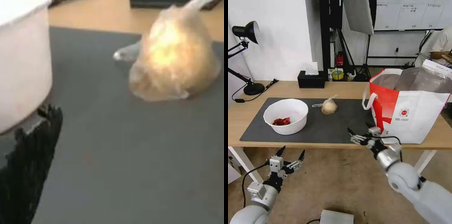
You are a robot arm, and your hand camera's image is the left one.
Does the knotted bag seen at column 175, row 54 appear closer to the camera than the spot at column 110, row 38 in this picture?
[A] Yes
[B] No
A
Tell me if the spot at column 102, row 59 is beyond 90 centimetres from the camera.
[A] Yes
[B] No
B
